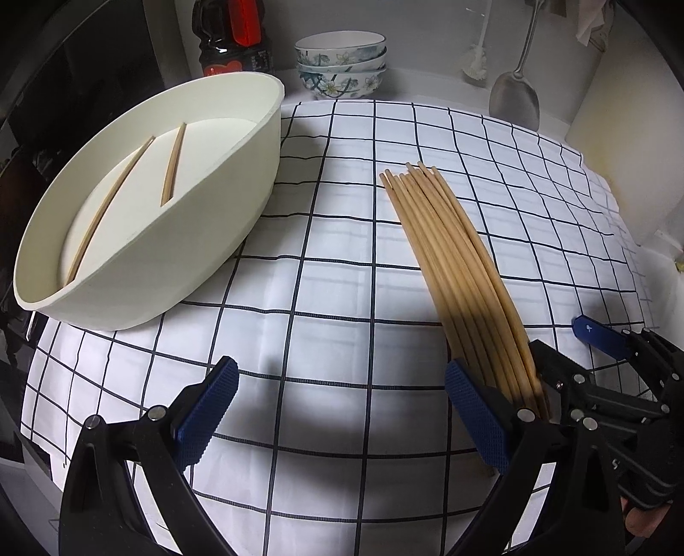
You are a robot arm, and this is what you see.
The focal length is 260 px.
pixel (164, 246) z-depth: 0.100 m
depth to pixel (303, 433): 0.121 m
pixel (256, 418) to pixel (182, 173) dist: 0.207 m
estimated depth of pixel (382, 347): 0.145 m
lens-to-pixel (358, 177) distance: 0.212 m
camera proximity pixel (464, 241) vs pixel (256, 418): pixel (256, 418)
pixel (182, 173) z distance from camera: 0.188 m
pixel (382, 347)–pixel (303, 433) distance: 0.065 m
